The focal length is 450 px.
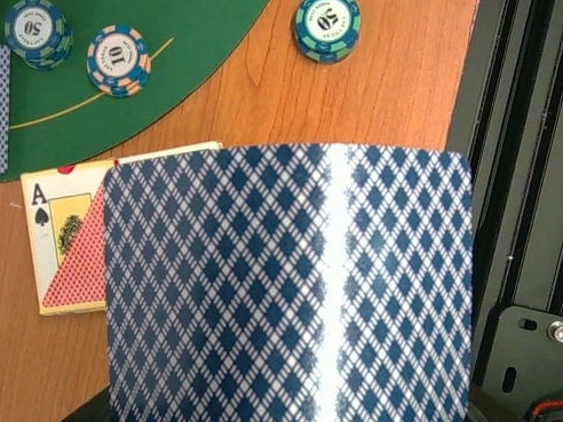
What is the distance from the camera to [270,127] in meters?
0.292

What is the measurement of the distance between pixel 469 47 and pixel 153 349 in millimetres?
290

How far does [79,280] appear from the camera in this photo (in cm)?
28.2

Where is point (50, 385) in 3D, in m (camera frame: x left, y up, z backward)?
(0.158, -0.120, -0.302)

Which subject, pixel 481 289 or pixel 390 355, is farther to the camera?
pixel 481 289

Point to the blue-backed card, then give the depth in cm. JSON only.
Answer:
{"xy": [290, 324], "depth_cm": 5.8}

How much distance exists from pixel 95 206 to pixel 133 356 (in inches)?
9.25

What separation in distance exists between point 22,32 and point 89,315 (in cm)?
19.1

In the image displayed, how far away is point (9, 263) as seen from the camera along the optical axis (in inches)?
12.23

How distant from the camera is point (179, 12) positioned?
0.992 ft

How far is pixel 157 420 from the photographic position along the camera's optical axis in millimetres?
64

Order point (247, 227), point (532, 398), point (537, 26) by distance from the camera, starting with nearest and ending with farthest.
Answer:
point (247, 227) < point (532, 398) < point (537, 26)

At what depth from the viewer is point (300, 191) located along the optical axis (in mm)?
61

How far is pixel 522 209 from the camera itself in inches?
10.86

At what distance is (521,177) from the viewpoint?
0.906ft

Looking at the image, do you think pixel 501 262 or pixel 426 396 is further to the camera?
pixel 501 262

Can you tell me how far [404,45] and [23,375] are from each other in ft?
1.107

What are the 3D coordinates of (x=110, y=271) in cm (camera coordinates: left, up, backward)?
(2.9, -1.0, -7.5)
